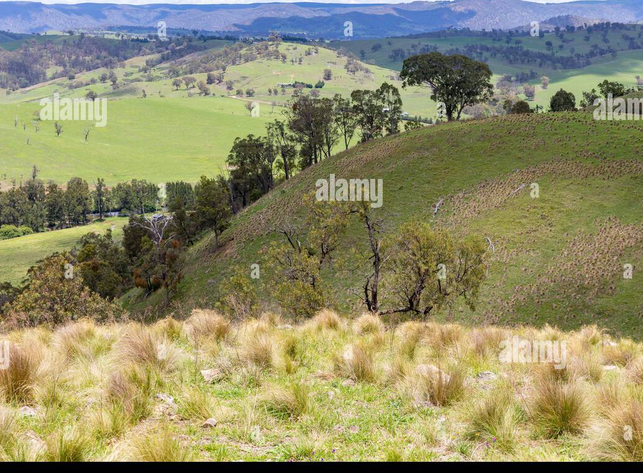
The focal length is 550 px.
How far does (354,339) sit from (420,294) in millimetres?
22513

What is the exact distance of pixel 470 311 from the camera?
49347 mm

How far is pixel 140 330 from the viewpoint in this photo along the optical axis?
1108 centimetres

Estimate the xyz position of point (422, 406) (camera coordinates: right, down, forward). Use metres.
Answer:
(1.51, 2.55, 8.19)

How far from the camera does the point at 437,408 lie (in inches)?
321

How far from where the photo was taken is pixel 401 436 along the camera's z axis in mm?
7207

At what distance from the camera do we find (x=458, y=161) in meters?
76.5

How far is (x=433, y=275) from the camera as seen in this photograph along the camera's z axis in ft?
107

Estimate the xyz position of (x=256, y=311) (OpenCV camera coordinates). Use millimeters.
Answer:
(-3433, 4012, 29522)

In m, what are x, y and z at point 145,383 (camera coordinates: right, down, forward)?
(-2.64, 2.21, 8.42)

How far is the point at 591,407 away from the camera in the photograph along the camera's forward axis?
721cm

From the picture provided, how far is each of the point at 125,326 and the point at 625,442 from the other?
1123 cm

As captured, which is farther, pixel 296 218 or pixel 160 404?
pixel 296 218

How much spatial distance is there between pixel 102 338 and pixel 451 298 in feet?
81.9

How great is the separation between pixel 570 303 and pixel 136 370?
1817 inches

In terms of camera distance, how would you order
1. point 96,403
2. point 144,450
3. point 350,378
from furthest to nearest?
point 350,378
point 96,403
point 144,450

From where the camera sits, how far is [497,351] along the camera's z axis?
12481 mm

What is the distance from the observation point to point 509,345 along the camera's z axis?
1263 cm

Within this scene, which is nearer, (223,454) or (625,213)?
(223,454)

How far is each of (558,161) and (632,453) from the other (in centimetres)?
7087

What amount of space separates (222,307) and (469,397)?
37.4 metres

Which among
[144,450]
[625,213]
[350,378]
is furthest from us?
[625,213]
